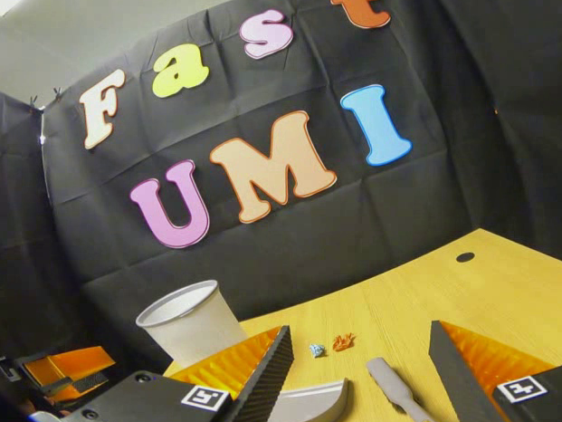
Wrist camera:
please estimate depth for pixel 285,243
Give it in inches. around 42.3 inches
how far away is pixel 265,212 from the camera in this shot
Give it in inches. around 42.4 inches
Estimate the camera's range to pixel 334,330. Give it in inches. around 28.5 inches
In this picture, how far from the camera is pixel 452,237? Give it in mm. around 967 millimetres
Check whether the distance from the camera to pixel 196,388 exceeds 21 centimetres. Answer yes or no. no
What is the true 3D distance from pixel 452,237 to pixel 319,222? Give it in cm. around 52.2 centimetres
